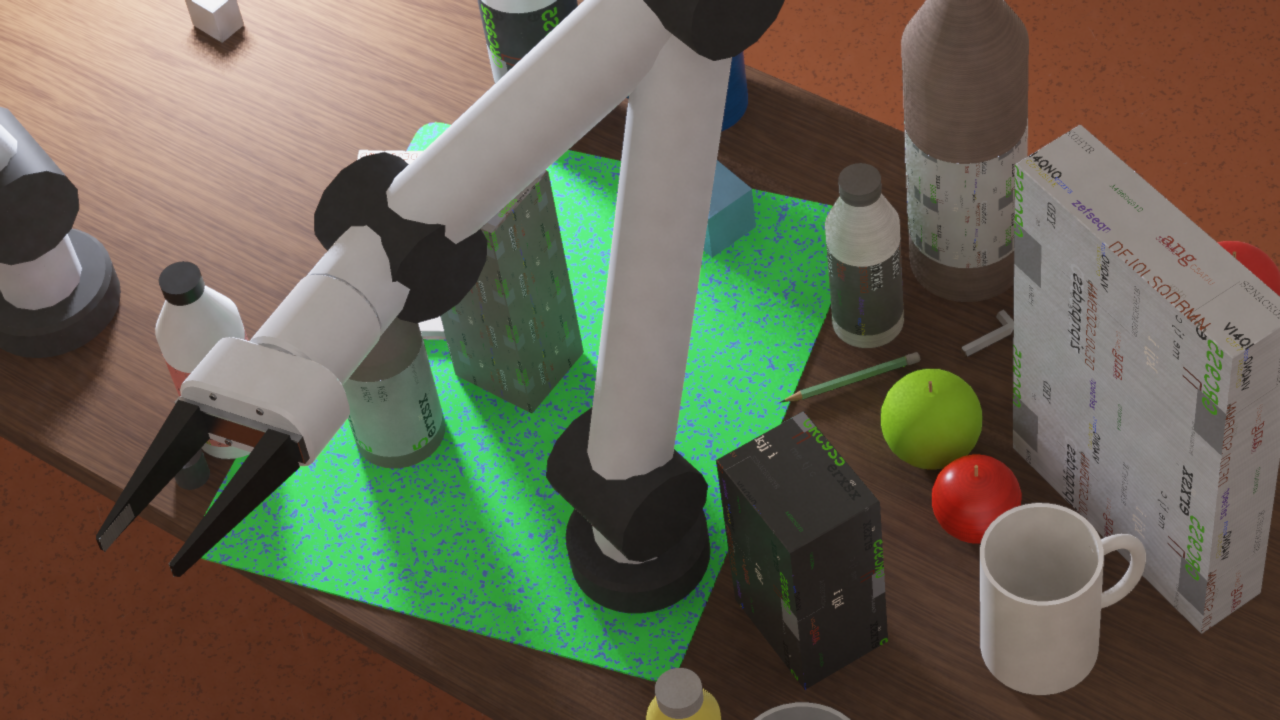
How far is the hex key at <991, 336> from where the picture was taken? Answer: 6.5 ft
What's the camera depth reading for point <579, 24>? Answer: 5.1 ft
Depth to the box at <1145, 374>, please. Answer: 5.5 ft
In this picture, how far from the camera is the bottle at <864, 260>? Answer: 6.3 ft
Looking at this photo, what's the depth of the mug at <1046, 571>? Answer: 6.0 ft
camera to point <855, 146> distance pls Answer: 7.0 ft
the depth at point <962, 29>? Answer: 6.0 ft
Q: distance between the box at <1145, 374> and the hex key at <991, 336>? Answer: 1.0 ft
